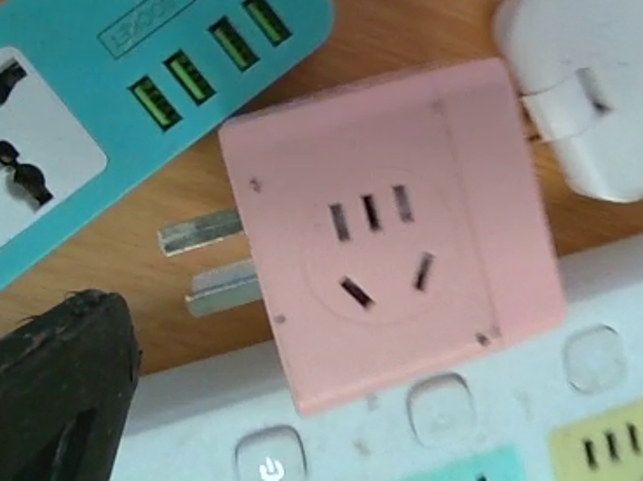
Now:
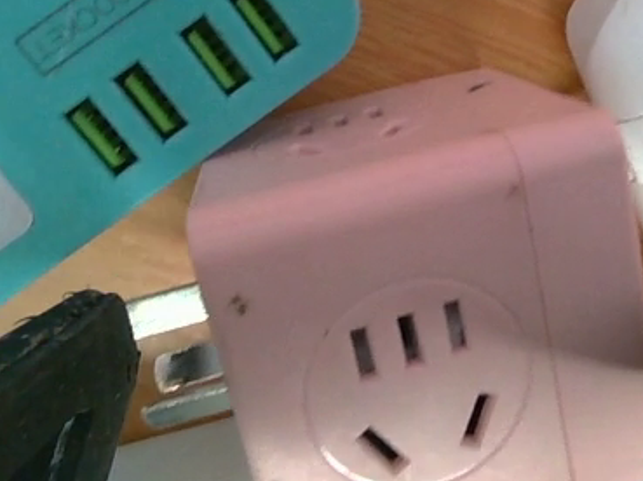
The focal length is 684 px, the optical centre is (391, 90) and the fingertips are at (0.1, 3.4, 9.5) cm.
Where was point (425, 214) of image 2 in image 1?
[376, 123]
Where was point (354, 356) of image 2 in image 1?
[334, 224]
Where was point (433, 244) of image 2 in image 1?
[383, 144]
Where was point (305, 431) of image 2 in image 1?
[302, 276]
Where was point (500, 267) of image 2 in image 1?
[431, 161]
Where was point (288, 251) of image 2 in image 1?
[286, 148]
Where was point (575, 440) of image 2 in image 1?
[496, 292]
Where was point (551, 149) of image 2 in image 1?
[458, 77]
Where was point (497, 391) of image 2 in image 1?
[436, 252]
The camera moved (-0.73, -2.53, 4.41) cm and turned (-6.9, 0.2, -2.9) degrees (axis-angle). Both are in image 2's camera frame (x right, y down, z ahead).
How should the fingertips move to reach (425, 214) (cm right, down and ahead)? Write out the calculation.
In image 1: (376, 123)
Lens distortion: small
With the camera's turn undone = (376, 123) rotated by (6.9, -0.2, 2.9) degrees = (374, 40)
Disparity in y = 40 - 214 = -174 px
Pixels from centre = 40 - 90 = -50 px
Depth = (focal length * move down - pixels from centre * move ahead) / disparity = (684 * (-2.53) - (-50) * 4.41) / (-174) = (-1730.52 - (-220.5)) / (-174) = -1510.02 / (-174) = 8.7 cm
Right of the camera = (x - centre x) * depth / focal length = (425 - 391) * 8.7 / 684 = 0.4 cm
Down from the camera = (y - centre y) * depth / focal length = (214 - 90) * 8.7 / 684 = 1.6 cm
From the fingertips = (right, down, depth) - fingertips = (0.4, 1.6, 8.7) - (0.1, 3.4, 9.5) = (0.3, -1.8, -0.8) cm
Between the fingers? no
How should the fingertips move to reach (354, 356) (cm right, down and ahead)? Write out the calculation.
In image 1: (334, 224)
Lens distortion: small
With the camera's turn undone = (334, 224) rotated by (6.9, -0.2, 2.9) degrees = (328, 137)
Disparity in y = 137 - 356 = -219 px
Pixels from centre = 137 - 90 = 47 px
Depth = (focal length * move down - pixels from centre * move ahead) / disparity = (684 * (-2.53) - 47 * 4.41) / (-219) = (-1730.52 - 207.27) / (-219) = -1937.79 / (-219) = 8.8 cm
Right of the camera = (x - centre x) * depth / focal length = (354 - 391) * 8.8 / 684 = -0.5 cm
Down from the camera = (y - centre y) * depth / focal length = (356 - 90) * 8.8 / 684 = 3.4 cm
From the fingertips = (right, down, depth) - fingertips = (-0.5, 3.4, 8.8) - (0.1, 3.4, 9.5) = (-0.6, 0.0, -0.7) cm
Between the fingers? yes
